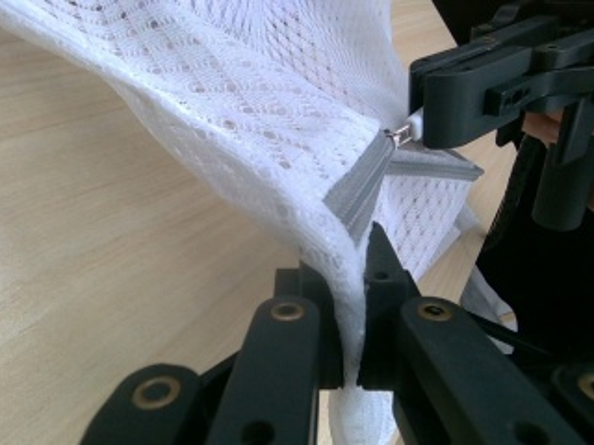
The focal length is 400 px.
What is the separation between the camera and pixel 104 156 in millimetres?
145

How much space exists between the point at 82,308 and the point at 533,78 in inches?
6.16

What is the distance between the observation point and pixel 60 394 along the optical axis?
0.113 meters

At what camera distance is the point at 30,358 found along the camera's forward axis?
0.366 ft

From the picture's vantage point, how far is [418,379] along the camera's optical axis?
2.56 inches

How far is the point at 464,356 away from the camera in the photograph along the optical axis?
0.060 metres

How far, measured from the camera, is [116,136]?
0.493 feet

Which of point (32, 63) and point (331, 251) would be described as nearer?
point (331, 251)

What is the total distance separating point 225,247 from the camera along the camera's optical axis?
0.548 feet

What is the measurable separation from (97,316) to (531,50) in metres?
0.160

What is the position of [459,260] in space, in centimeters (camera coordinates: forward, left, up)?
(30.8, -12.5, -2.9)

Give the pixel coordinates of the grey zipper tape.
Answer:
(364, 186)

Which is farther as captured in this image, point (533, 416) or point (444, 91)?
point (444, 91)

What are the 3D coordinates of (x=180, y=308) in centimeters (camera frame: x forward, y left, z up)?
(14.6, 4.2, -3.1)

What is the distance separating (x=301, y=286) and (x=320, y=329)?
0.062ft

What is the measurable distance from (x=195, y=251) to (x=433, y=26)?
42.0 centimetres

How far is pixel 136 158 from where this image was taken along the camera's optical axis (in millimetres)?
153
